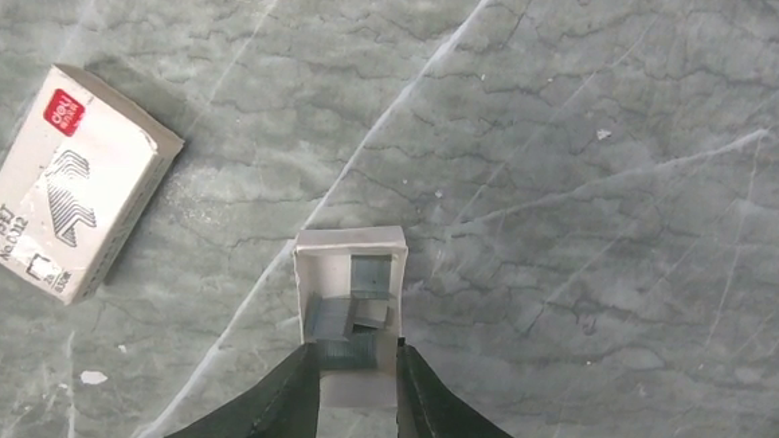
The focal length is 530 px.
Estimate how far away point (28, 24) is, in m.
0.131
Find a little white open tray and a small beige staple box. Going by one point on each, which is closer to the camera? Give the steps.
Little white open tray: at (352, 280), depth ≈ 15.7 cm
Small beige staple box: at (70, 186), depth ≈ 12.8 cm
Depths: 12.8 < 15.7
Closer to the camera: small beige staple box
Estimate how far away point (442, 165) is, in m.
0.148
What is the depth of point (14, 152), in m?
0.126
